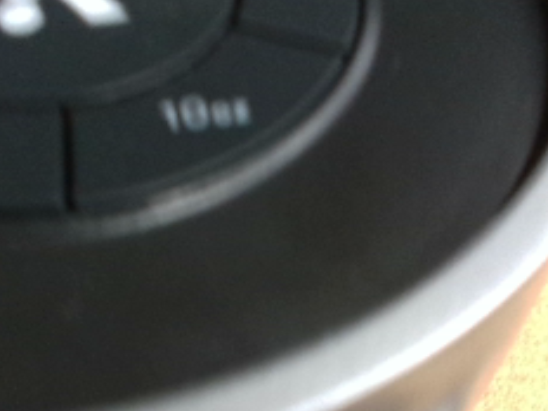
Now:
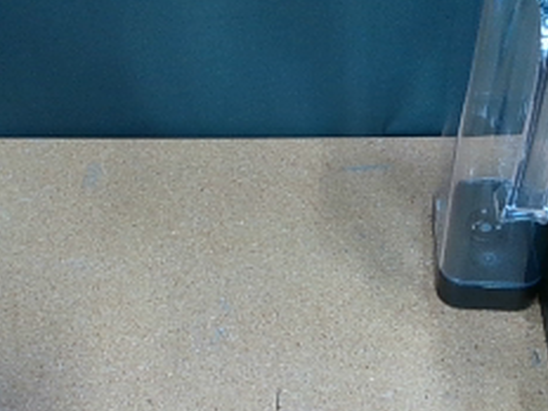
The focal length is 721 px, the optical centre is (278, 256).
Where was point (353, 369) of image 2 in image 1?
out of view
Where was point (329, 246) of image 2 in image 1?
out of view
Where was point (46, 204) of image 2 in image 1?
out of view
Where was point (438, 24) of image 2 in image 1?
out of view
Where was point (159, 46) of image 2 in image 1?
out of view
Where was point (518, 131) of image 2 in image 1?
out of view
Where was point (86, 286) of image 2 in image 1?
out of view
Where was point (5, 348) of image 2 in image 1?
out of view
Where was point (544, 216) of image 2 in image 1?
out of view
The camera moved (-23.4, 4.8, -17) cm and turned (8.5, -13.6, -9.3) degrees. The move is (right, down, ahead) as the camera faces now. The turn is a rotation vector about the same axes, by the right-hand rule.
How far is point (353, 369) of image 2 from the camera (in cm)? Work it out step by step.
In image 1: out of view, so can't triangulate
Depth ≈ 54.2 cm
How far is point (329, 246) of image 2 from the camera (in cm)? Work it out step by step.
In image 1: out of view, so can't triangulate
Depth ≈ 62.4 cm
